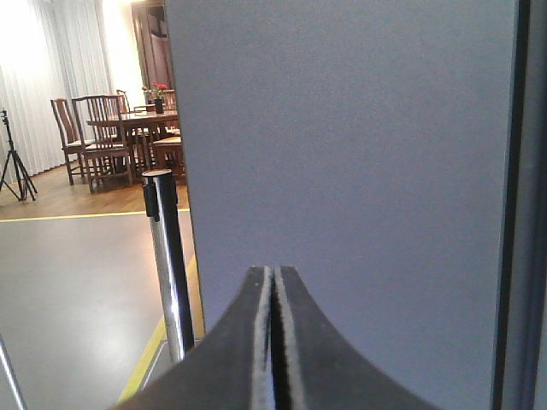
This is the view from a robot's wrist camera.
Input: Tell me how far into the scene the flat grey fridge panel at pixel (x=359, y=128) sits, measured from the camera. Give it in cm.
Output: ~47.6 centimeters
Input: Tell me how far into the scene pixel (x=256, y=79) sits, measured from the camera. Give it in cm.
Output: ~46.6 centimeters
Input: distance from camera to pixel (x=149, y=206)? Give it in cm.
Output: ~88.6 centimeters
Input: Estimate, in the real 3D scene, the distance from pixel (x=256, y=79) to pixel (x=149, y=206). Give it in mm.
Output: ~506 millimeters
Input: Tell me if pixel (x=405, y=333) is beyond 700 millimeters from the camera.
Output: no
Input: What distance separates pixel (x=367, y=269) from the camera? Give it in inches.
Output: ~20.7 inches
